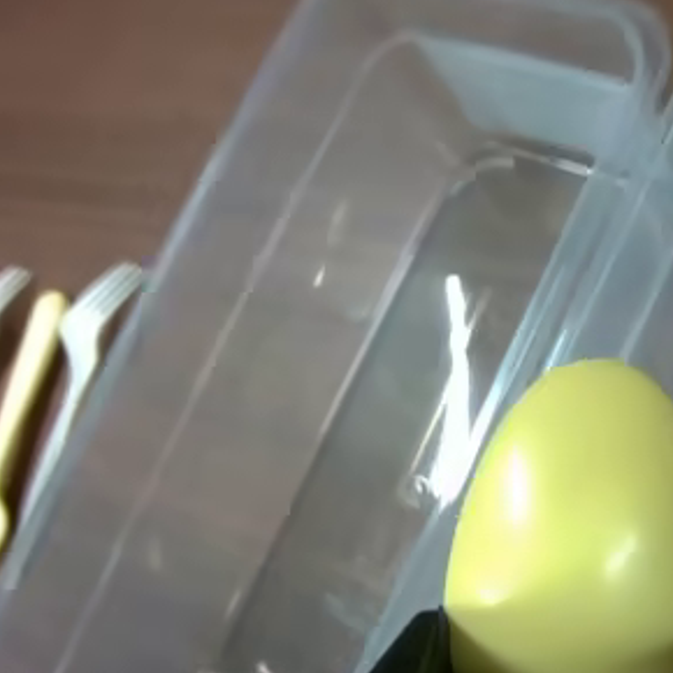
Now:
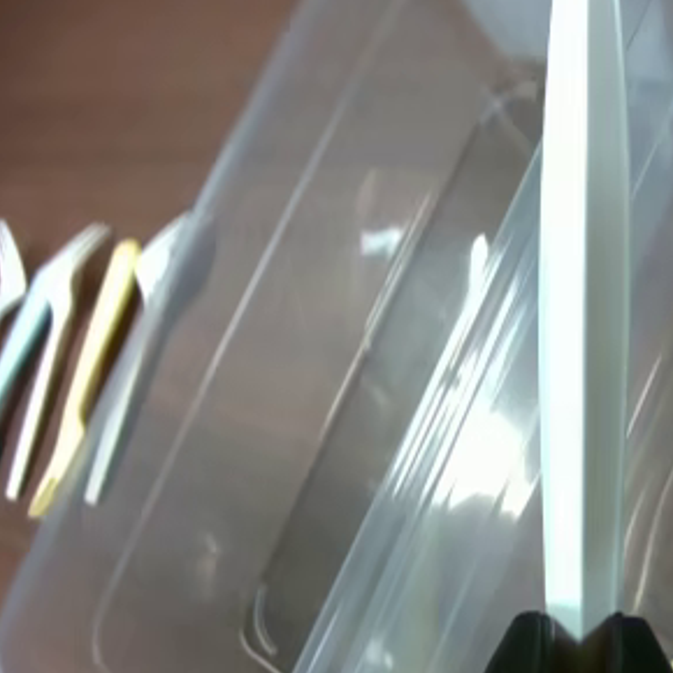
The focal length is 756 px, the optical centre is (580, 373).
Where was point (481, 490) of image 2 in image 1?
hidden
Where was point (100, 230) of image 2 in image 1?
[19, 275]
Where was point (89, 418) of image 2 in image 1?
[15, 495]
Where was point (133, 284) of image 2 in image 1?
[57, 341]
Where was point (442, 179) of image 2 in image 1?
[411, 255]
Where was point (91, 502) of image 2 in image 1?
[10, 590]
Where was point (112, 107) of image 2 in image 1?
[35, 131]
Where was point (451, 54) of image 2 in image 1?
[425, 127]
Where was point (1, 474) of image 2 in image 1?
out of view
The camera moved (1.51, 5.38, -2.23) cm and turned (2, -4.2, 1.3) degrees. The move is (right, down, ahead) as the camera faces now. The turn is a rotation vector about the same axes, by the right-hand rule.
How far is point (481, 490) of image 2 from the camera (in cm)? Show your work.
Same point in image 1: hidden, so can't triangulate
Depth ≈ 30.8 cm
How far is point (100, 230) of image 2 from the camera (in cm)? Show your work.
Same point in image 1: (19, 275)
Lens distortion: too large to triangulate
Depth ≈ 45.3 cm
